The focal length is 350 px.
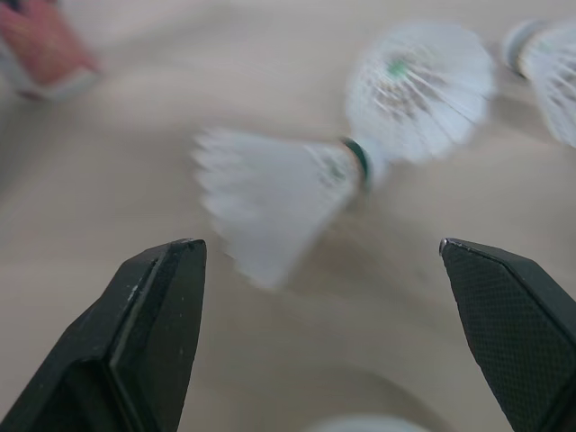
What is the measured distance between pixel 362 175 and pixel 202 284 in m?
0.087

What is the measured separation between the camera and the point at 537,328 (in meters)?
0.063

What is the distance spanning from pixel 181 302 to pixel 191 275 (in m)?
0.011

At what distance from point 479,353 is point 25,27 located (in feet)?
1.029

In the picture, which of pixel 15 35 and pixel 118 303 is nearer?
pixel 118 303

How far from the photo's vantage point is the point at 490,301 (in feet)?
0.256

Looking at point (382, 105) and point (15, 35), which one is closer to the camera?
point (382, 105)

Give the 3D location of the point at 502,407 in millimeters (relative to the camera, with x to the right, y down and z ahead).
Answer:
(46, 41, 73)

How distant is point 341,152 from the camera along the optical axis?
0.151 metres

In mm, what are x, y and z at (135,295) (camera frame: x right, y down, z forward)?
(-28, 14, 63)

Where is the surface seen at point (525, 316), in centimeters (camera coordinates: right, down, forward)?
(4.5, 1.9, 6.6)

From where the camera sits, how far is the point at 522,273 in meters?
0.070

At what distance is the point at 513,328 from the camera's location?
0.228 ft

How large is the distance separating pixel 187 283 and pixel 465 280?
0.228ft

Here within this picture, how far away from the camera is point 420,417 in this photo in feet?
0.306

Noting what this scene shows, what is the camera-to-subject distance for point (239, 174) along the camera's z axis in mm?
146

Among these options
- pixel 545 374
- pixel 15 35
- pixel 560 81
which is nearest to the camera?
pixel 545 374

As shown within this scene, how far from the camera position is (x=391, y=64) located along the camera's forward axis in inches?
7.40

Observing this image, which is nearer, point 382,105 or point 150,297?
point 150,297

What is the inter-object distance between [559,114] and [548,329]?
0.148 meters

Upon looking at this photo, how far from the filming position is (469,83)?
174mm

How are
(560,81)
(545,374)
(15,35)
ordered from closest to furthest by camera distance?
(545,374) < (560,81) < (15,35)

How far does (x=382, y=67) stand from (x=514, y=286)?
0.498 ft
